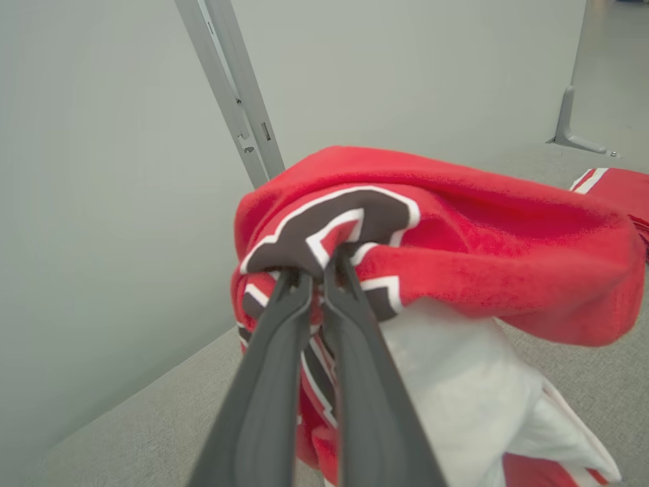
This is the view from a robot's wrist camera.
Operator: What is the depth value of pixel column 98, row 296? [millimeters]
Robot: 562
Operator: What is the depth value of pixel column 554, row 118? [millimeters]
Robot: 1132
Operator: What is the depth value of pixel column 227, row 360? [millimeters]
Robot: 395
